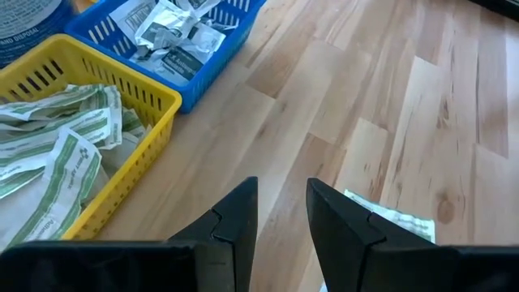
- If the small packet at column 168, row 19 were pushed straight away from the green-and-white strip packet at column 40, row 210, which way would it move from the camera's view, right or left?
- right
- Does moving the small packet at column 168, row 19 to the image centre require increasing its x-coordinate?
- yes
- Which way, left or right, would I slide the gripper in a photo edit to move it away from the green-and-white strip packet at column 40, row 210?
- right
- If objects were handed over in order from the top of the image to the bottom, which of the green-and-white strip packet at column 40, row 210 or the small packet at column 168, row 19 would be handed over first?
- the small packet
